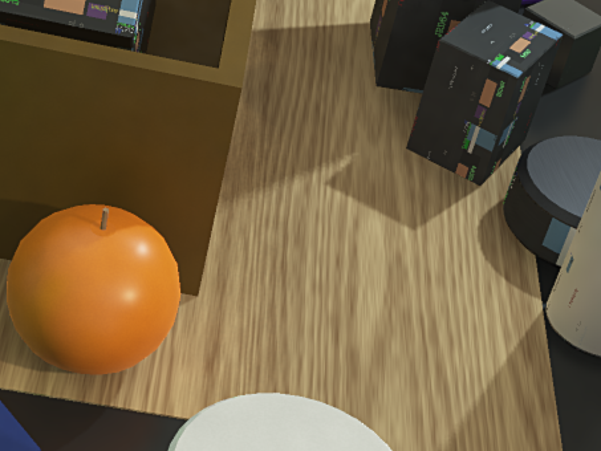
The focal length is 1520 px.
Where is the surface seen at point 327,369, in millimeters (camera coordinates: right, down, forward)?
(12, 66, 700)

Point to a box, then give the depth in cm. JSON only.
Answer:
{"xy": [483, 90], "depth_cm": 80.8}

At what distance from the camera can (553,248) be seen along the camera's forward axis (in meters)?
0.785

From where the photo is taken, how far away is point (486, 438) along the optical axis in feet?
2.250

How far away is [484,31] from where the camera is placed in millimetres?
824

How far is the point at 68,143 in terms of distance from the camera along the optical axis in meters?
0.671

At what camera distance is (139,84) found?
0.650m

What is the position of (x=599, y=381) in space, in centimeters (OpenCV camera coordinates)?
(14.3, 7.5, 73.3)

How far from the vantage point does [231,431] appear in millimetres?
455

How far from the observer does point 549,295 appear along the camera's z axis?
0.778 metres

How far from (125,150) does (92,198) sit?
0.032 m

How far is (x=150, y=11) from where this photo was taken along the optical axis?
788 millimetres
